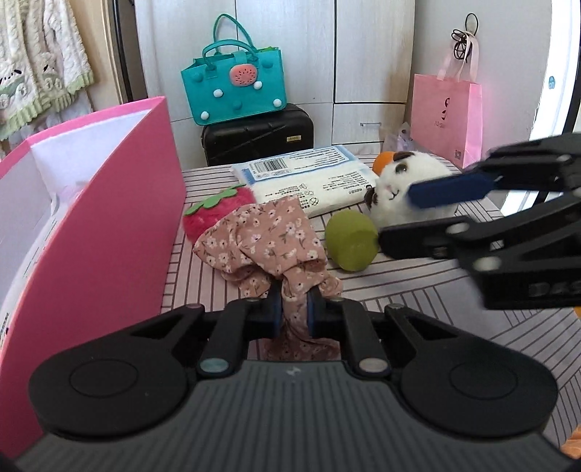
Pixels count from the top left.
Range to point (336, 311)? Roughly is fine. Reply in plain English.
The scene depth at point (336, 311) is 4 inches.
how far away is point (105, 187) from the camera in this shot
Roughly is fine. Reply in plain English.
The distance from the camera to point (105, 187) is 4 inches.
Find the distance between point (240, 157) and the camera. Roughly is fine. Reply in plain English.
The depth of point (240, 157) is 31 inches.
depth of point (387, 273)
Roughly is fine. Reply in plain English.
Relative to the camera, point (387, 273) sits at a depth of 8 inches.
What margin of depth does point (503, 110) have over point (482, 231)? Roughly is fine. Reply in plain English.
Measured from the camera, point (503, 110) sits behind point (482, 231) by 17 inches.
